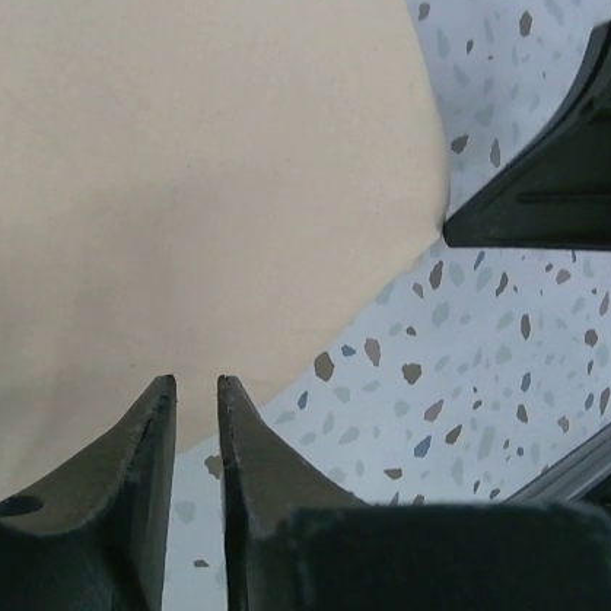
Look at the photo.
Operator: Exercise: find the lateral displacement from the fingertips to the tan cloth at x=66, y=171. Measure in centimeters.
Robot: 4.7 centimeters left
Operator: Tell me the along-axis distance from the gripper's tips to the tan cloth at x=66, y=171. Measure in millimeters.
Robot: 80 millimeters
